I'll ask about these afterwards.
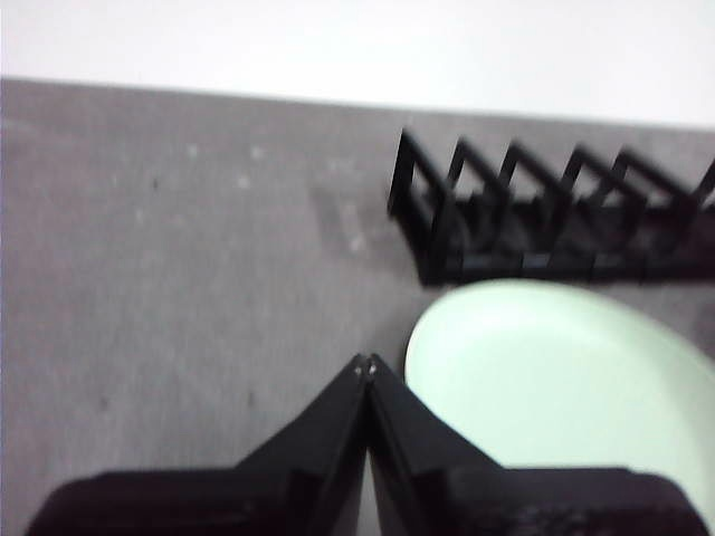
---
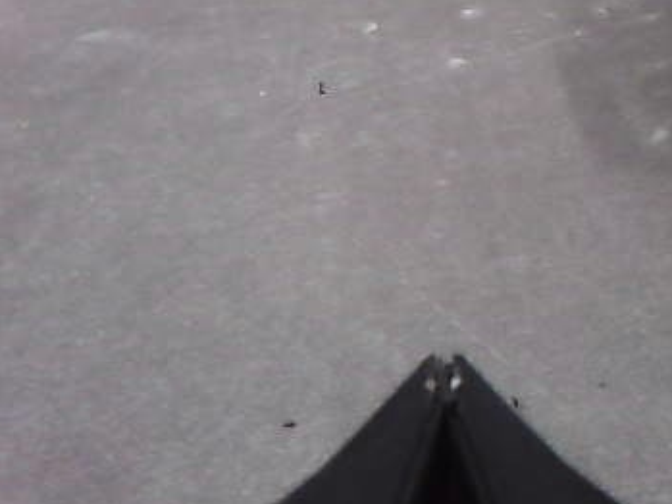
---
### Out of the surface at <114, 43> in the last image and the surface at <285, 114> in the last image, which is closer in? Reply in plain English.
The nearer to the camera, of the surface at <114, 43> in the last image and the surface at <285, 114> in the last image, is the surface at <285, 114> in the last image.

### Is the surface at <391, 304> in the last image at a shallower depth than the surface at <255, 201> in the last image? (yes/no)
Yes

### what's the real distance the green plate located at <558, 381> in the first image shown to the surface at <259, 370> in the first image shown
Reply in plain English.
The distance from the green plate located at <558, 381> in the first image shown to the surface at <259, 370> in the first image shown is 17.9 cm.

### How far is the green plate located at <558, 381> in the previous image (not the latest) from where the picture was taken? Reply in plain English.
From the lens, the green plate located at <558, 381> in the previous image (not the latest) is about 31.0 cm away.

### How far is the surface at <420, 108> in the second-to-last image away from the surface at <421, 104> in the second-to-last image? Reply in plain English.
Measured in 3D, the distance from the surface at <420, 108> in the second-to-last image to the surface at <421, 104> in the second-to-last image is 1.0 cm.

